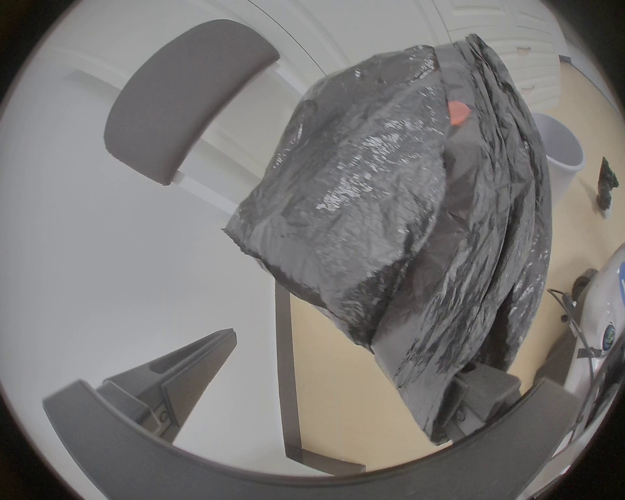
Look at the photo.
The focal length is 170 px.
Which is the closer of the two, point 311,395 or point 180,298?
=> point 180,298
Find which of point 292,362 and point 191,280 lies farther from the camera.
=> point 292,362
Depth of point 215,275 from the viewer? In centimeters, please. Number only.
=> 54.0
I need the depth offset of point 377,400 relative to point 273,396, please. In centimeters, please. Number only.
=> -10.0
